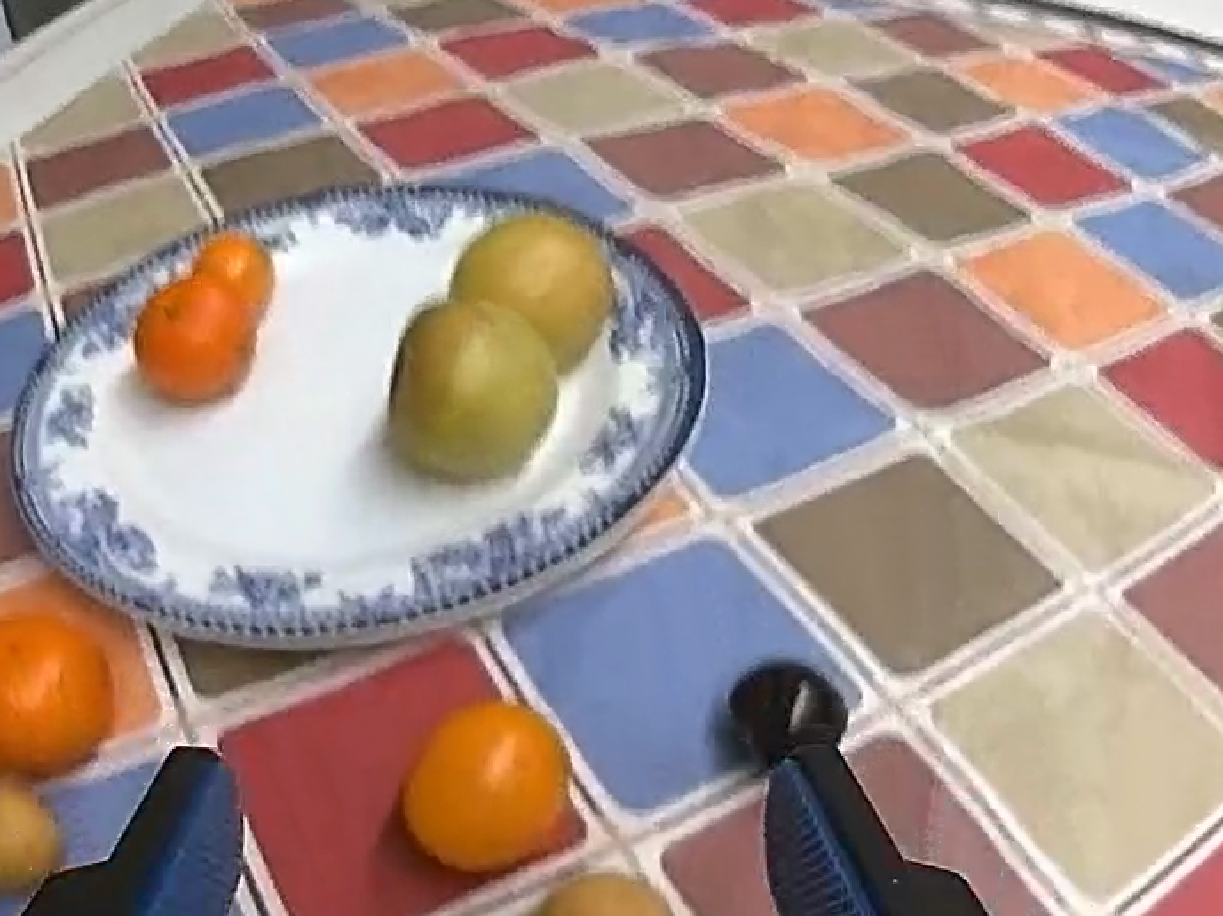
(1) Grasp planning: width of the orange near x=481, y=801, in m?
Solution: Roughly 0.032 m.
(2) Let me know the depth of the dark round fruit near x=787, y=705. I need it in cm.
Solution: Maybe 22.6 cm.
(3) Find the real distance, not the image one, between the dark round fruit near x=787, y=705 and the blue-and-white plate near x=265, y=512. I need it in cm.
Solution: Just about 15.5 cm.
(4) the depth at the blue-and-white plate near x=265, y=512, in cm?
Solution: Close to 30.5 cm.
